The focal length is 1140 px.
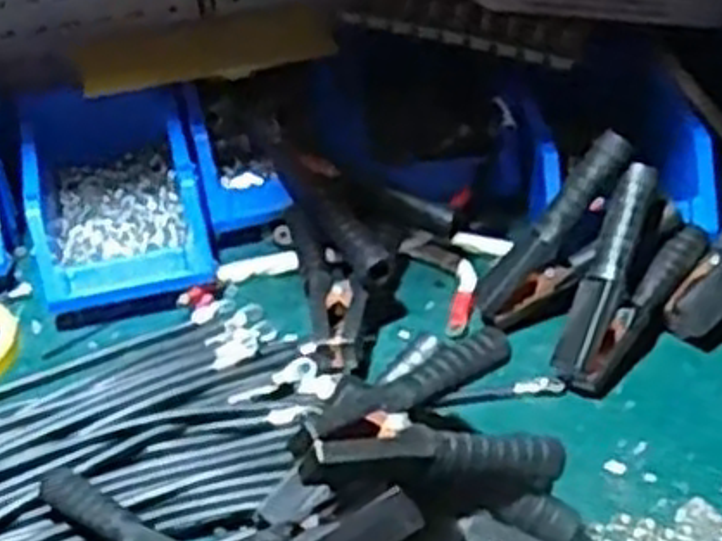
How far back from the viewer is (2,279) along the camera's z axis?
0.803 metres

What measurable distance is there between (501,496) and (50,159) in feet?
1.494

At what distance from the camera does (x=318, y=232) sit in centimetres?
77.4

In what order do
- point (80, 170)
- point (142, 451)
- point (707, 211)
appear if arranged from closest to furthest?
1. point (142, 451)
2. point (707, 211)
3. point (80, 170)

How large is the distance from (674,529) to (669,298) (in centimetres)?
16.5

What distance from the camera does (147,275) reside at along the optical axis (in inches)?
30.04

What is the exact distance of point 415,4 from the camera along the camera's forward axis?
2.694 feet

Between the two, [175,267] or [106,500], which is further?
[175,267]

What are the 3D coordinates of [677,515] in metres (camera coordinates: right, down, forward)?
(0.175, 0.135, 0.632)

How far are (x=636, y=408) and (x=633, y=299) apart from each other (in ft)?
0.224

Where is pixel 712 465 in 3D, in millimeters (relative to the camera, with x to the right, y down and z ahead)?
(202, 112, 660)

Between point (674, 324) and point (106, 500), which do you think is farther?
point (674, 324)

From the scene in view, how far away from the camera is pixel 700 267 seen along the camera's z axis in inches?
29.00

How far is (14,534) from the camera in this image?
2.089 ft

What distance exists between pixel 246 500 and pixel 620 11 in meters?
0.425

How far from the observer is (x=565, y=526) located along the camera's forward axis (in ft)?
1.887

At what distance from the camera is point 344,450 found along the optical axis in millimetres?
525

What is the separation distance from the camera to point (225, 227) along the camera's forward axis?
795 millimetres

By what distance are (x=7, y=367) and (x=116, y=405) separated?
0.296ft

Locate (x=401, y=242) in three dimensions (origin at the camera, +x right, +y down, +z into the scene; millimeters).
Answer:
(28, -19, 786)

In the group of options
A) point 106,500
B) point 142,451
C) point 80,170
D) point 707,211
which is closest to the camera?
point 106,500

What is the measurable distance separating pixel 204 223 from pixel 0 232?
0.467 feet

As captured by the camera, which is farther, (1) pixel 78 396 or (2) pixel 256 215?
(2) pixel 256 215
